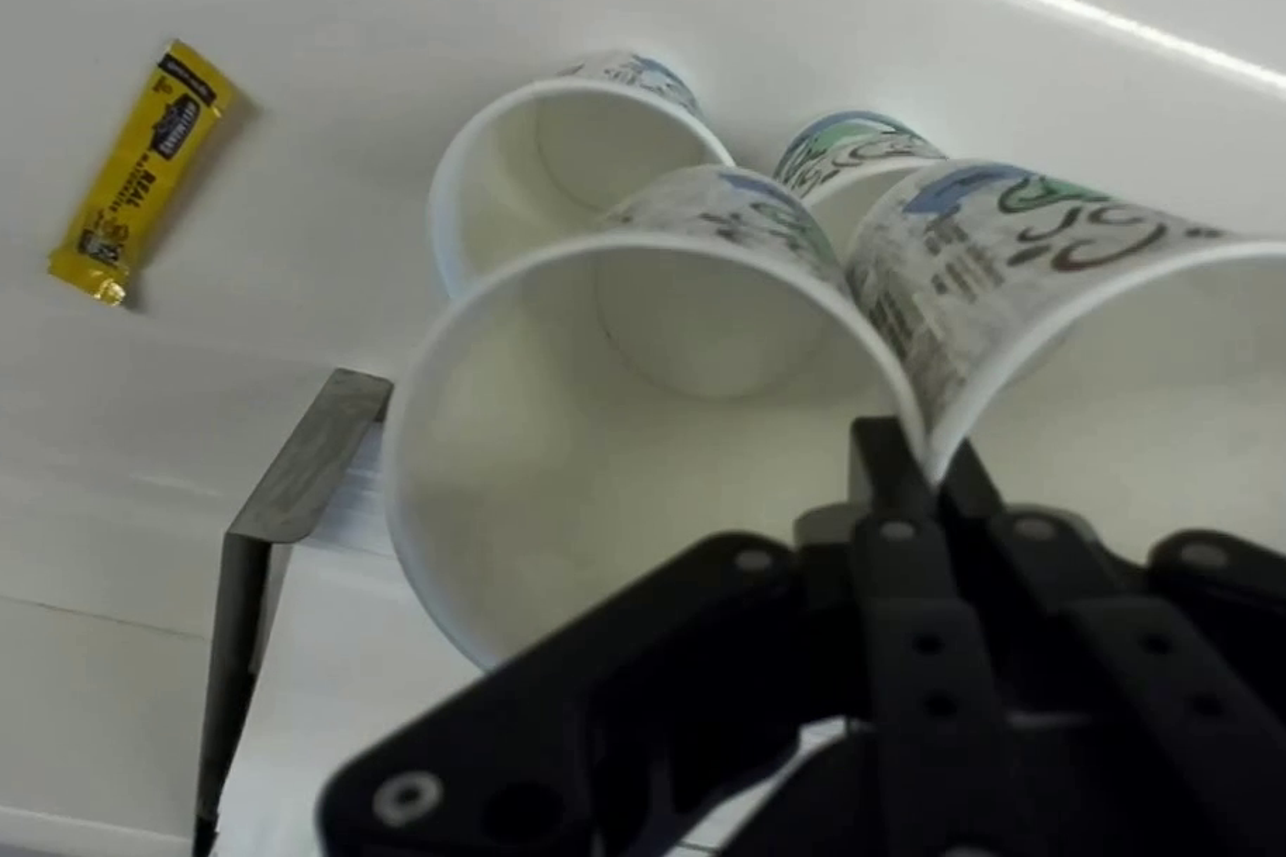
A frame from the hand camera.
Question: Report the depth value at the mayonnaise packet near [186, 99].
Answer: 14 inches

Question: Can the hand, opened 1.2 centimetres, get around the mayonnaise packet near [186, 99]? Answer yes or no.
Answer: no

